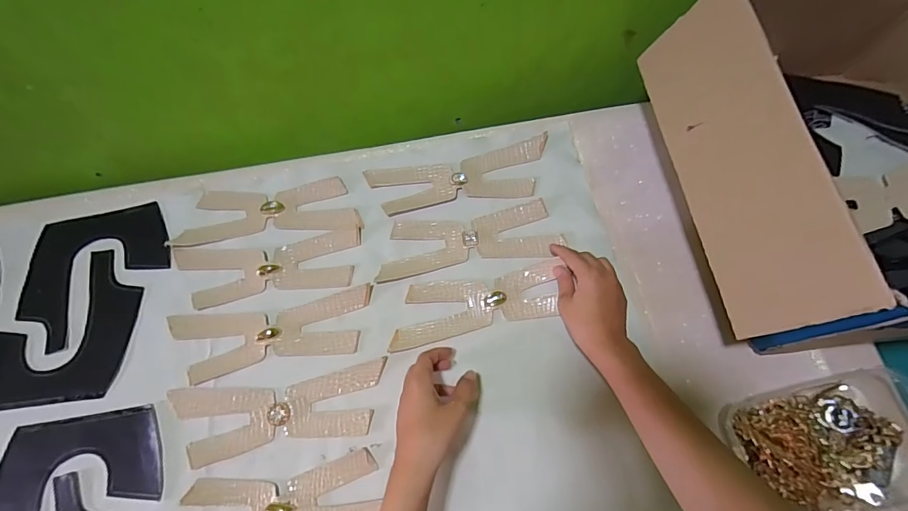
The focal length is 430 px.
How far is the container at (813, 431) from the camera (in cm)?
41.4
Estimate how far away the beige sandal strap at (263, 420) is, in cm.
47.1
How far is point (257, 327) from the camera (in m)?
0.493
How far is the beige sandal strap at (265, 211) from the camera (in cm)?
56.0
